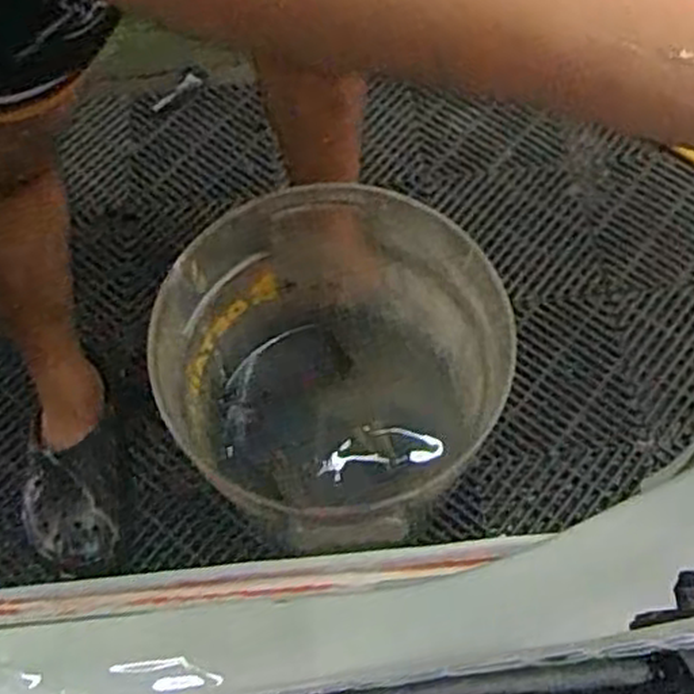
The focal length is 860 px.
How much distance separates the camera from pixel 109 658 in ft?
1.974

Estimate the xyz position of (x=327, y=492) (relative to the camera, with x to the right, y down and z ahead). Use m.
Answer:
(-0.021, 0.153, 0.903)

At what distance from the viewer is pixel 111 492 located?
929mm

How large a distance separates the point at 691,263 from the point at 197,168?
659 mm

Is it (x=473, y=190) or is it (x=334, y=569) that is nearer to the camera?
(x=334, y=569)

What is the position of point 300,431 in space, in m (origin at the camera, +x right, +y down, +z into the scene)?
(-0.051, 0.092, 0.933)

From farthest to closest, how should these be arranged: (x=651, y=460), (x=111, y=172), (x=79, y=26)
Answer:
(x=111, y=172) → (x=651, y=460) → (x=79, y=26)

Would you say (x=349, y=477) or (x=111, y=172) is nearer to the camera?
(x=349, y=477)

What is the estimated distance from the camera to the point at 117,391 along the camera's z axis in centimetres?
100.0

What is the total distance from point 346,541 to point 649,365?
524mm

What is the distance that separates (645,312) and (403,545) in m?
0.539

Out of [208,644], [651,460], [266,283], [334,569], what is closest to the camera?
[208,644]

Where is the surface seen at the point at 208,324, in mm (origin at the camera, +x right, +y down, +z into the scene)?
(-137, -22, 850)

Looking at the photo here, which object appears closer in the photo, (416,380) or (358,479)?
(358,479)

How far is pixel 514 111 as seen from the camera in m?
1.203

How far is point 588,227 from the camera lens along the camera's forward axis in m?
1.119

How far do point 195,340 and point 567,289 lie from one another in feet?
1.606

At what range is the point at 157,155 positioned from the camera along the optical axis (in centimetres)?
117.2

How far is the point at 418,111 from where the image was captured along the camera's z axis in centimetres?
119.3

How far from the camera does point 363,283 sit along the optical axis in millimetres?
939

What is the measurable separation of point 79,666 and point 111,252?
61.3 cm

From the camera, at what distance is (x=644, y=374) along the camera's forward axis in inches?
40.36

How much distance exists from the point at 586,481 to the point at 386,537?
0.375 meters
